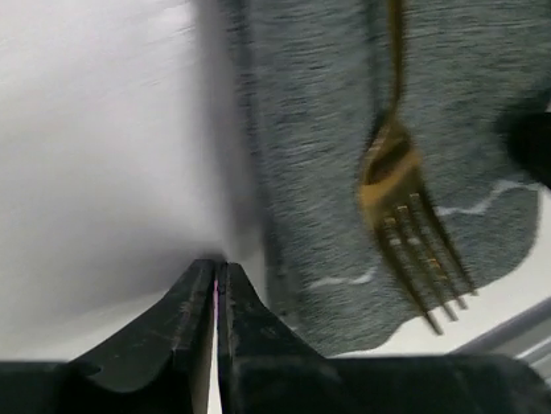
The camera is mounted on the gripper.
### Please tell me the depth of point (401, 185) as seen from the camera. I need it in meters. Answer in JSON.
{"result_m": 0.133}

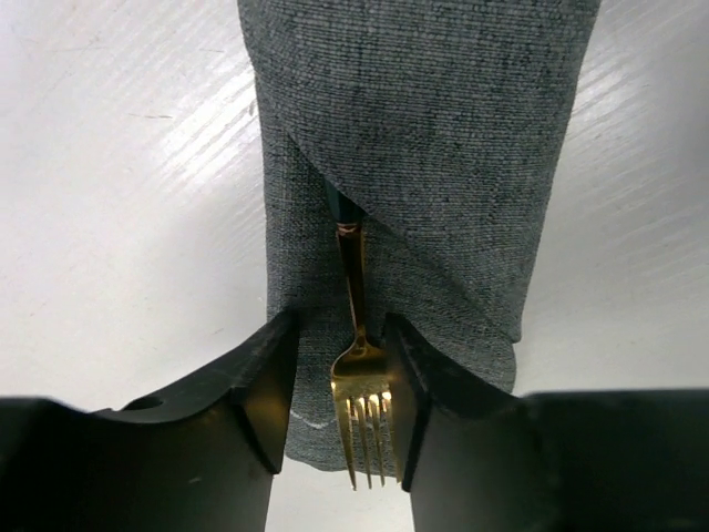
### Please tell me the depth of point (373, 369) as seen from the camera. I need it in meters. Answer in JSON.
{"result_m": 0.155}

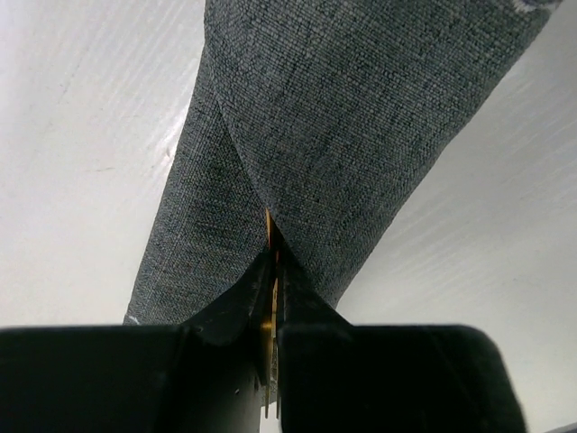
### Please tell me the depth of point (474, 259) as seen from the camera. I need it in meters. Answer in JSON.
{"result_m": 0.154}

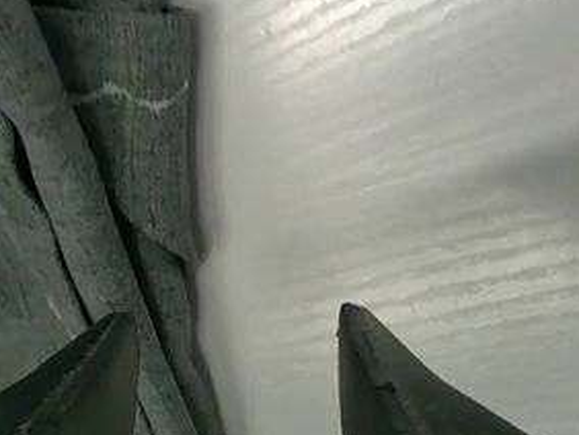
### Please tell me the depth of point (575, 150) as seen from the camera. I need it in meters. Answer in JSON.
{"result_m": 0.169}

